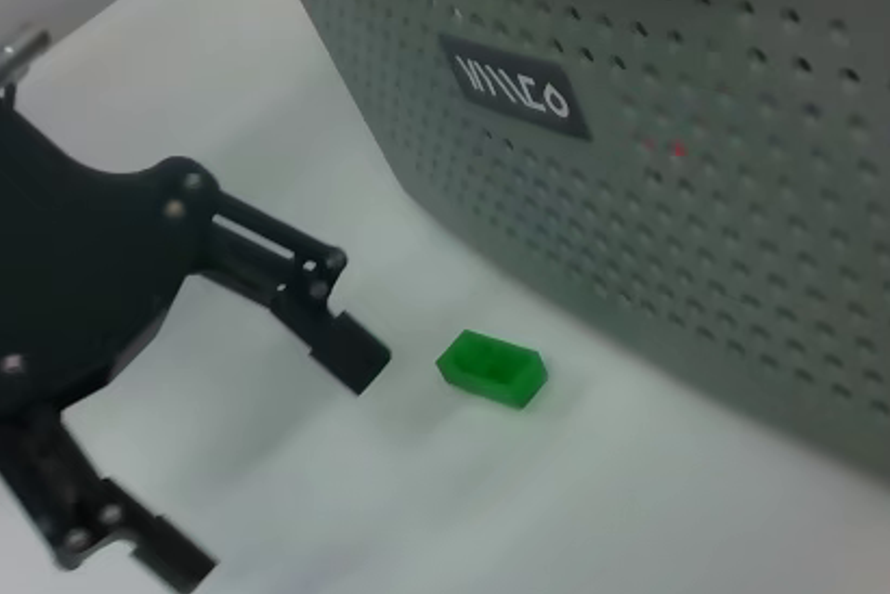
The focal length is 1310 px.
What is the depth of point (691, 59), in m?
0.251
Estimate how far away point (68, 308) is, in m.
0.287
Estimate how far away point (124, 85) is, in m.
0.669
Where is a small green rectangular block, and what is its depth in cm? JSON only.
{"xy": [494, 367], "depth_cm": 39.1}
